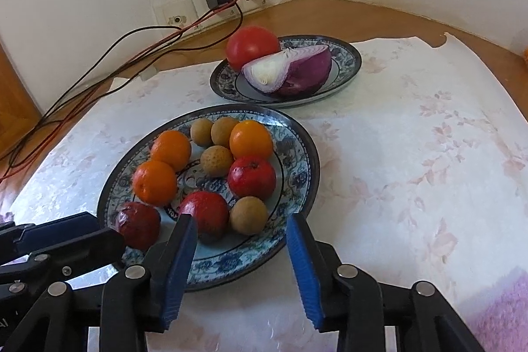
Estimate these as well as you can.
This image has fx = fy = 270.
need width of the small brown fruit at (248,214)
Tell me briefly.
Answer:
Looks like 0.021 meters.
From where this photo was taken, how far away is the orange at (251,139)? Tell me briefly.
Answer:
0.187 meters or so.
